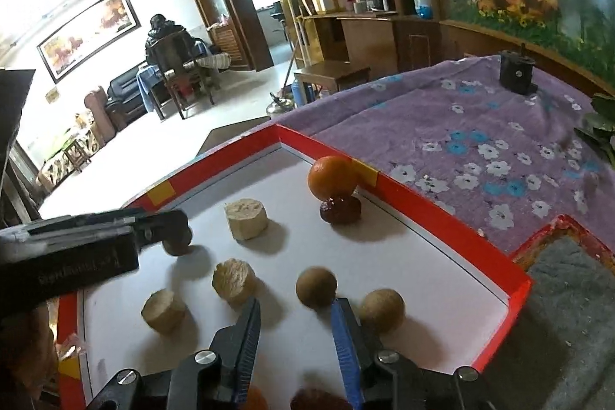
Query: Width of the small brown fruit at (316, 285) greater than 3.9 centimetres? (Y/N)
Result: N
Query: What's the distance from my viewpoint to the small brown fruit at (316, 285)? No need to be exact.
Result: About 0.13 metres from the camera.
